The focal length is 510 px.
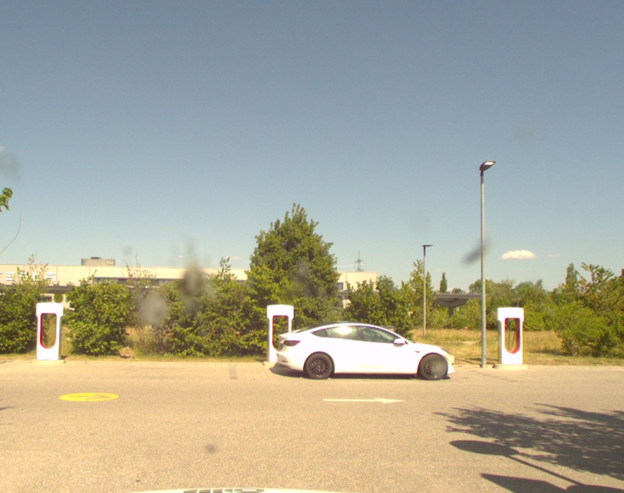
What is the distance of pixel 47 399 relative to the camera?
7.69m

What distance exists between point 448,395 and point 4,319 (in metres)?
14.2

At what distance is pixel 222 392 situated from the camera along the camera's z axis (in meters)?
9.29

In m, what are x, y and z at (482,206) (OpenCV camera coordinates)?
(4.96, -1.11, 16.94)

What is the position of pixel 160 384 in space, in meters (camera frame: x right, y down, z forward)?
(-3.26, 2.91, 10.25)

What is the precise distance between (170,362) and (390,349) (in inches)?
252

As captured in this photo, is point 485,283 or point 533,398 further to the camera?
point 485,283

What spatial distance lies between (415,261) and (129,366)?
3059 centimetres

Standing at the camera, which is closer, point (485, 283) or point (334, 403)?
point (334, 403)

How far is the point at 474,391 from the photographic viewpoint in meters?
10.8

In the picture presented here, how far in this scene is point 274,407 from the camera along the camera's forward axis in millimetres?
7872

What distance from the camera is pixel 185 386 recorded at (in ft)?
33.0

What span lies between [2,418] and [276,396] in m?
4.67

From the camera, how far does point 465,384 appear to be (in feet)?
39.9

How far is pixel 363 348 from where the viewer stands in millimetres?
13124

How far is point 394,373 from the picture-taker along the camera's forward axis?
14.3 meters

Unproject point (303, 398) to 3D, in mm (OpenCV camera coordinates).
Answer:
(-201, 2691, 9033)

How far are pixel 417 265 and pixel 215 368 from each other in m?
29.6

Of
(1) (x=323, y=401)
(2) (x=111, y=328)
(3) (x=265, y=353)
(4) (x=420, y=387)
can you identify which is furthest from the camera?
(3) (x=265, y=353)

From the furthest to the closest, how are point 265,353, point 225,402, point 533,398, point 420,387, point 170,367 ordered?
point 265,353 > point 170,367 > point 420,387 > point 533,398 > point 225,402

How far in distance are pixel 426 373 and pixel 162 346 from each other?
29.3 ft

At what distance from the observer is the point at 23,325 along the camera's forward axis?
15.7 meters
